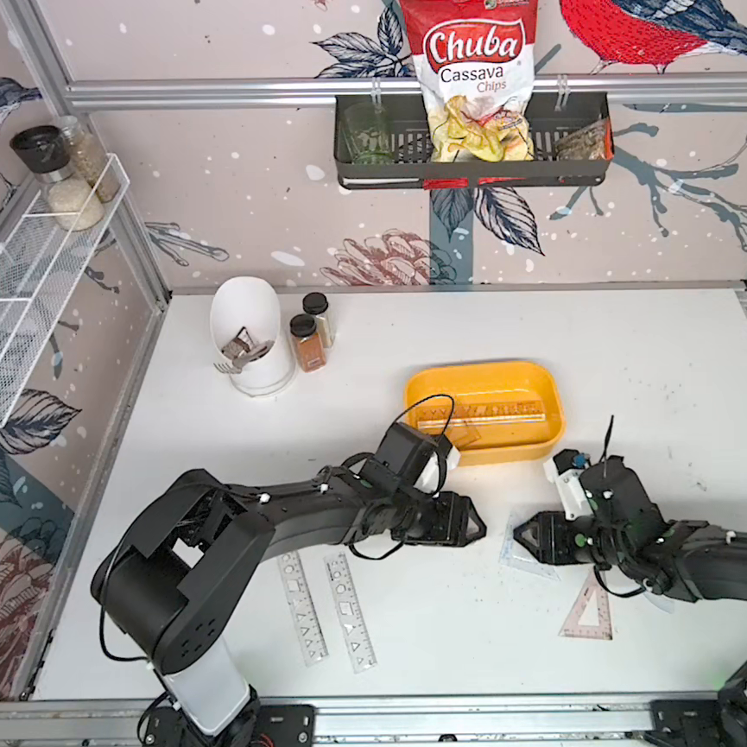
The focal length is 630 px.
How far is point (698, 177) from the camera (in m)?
1.120
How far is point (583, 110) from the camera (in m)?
0.952
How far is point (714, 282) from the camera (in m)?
1.275
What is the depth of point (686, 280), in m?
1.265
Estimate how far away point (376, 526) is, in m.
0.702
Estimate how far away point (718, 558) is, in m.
0.595
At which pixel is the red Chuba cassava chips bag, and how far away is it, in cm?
(473, 47), 82.0 cm
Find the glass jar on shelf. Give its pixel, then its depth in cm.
(88, 155), 86.3 cm
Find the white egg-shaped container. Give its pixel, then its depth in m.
(246, 313), 1.024 m
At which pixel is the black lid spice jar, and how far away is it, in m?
(44, 148), 0.785 m
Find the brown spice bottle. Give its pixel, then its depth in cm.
(311, 345), 106.0 cm
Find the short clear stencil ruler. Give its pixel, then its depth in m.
(354, 626), 0.835 m
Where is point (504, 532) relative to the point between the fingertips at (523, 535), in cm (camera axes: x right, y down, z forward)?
-2.5, 0.1, 2.0
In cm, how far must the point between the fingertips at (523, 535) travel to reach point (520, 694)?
20.0
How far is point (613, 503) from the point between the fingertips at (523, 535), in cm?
21.4
